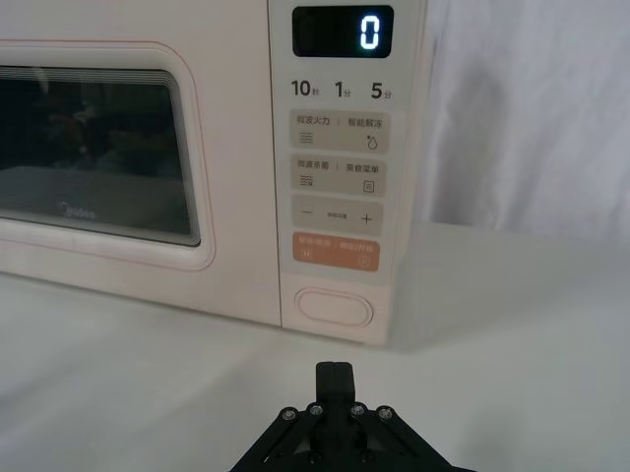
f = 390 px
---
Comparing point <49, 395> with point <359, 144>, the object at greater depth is point <49, 395>.
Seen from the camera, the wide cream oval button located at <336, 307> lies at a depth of 27.9 centimetres.
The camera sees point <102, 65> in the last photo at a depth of 24.4 centimetres.
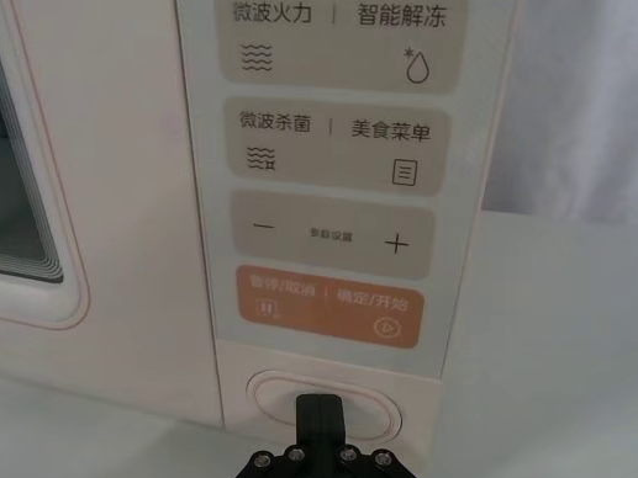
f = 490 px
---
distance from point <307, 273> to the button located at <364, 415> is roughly 6.3 centimetres
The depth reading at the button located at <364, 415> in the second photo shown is 17.5 centimetres.
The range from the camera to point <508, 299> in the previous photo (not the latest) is 36.0 centimetres.
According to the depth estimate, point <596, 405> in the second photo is 23.6 centimetres from the camera.
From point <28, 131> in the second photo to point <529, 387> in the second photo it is 24.4 centimetres.
